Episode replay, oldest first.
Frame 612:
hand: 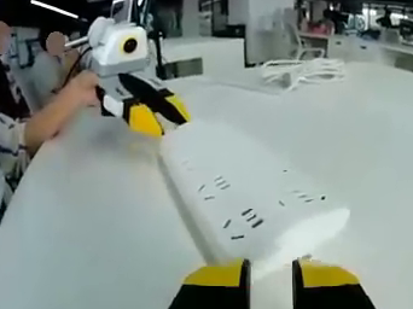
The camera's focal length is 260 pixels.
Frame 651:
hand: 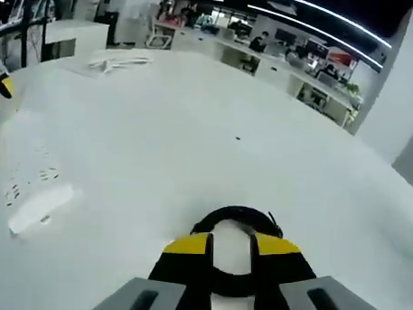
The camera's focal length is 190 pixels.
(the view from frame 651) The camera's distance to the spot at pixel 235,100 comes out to 549 mm.
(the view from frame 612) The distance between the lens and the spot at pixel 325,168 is 246 mm.
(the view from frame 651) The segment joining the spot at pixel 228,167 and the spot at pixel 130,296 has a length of 254 mm.
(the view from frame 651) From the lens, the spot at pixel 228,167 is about 295 mm away.
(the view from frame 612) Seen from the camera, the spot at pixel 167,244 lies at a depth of 181 mm.
